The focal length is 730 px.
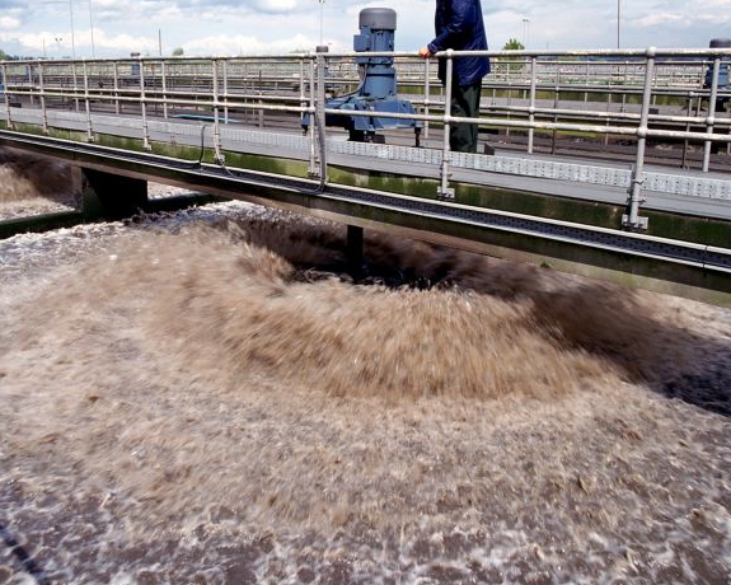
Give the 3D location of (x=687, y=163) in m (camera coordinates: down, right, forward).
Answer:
(-1.74, 4.30, 9.99)

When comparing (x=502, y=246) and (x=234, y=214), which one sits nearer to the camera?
(x=502, y=246)

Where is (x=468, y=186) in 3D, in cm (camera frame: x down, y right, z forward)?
(-87, 84, 598)

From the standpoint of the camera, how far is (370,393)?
252 inches

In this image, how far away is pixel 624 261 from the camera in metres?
5.16

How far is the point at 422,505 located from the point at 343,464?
702 millimetres

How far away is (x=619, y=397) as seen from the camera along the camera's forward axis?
6.53 meters

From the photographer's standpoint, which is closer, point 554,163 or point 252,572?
point 252,572

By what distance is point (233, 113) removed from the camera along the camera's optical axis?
18.8 m

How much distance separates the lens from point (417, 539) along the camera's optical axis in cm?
464

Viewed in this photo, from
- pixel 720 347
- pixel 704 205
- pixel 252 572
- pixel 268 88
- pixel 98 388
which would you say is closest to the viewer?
pixel 252 572

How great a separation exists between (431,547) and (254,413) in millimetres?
2070

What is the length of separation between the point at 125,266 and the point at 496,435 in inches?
222

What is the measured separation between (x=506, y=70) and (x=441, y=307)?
12.8m

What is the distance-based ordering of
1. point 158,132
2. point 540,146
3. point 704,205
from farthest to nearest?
point 540,146
point 158,132
point 704,205

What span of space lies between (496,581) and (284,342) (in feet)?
10.6

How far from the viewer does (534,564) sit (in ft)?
14.7

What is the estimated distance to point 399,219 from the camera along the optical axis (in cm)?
645

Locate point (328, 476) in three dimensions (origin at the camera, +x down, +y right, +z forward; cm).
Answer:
(130, -27, 522)

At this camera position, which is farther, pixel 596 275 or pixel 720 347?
pixel 720 347

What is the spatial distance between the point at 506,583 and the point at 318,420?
2152 mm

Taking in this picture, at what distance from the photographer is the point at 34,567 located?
171 inches

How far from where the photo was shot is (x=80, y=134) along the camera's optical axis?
1097 cm
